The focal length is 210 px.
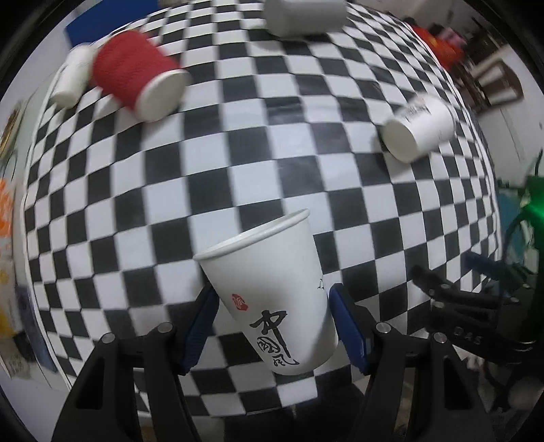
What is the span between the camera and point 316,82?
8.57 inches

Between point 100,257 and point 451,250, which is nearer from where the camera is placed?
point 100,257

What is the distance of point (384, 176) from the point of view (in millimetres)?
223

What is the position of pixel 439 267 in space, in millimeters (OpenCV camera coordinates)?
(244, 54, 231)

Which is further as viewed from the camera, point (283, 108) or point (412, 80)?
point (412, 80)

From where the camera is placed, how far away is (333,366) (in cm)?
20.5

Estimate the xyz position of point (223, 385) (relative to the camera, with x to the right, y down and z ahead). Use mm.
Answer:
(-57, 177, 188)

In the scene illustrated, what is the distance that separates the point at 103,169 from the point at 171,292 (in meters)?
0.170

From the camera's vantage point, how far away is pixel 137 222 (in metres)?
0.187

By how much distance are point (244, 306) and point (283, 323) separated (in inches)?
0.80

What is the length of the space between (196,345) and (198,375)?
16.6 cm

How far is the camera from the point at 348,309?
87mm

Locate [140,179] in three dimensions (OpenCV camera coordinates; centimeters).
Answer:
(-14.4, -5.7, 18.8)

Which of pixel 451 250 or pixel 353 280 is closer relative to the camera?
pixel 353 280

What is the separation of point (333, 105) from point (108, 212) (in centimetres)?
29.7

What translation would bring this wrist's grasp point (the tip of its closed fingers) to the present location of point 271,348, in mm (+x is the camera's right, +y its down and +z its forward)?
(-1, 28, -31)

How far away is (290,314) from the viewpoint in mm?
93

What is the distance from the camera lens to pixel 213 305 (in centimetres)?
10.7

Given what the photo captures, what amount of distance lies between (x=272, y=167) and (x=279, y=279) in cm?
14.6

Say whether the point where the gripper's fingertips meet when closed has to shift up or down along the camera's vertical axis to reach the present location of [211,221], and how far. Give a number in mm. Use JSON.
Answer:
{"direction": "up", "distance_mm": 44}

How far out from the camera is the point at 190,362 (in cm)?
6.5

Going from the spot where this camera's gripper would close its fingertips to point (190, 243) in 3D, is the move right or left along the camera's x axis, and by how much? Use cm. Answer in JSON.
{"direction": "left", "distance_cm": 8.1}

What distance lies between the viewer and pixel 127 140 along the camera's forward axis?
7.35 inches

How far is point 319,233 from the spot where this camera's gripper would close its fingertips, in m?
0.098

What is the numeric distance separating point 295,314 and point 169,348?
0.059 m

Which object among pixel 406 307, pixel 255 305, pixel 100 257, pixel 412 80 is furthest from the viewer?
pixel 412 80

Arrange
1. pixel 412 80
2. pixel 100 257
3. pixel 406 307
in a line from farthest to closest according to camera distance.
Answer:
pixel 412 80 → pixel 406 307 → pixel 100 257
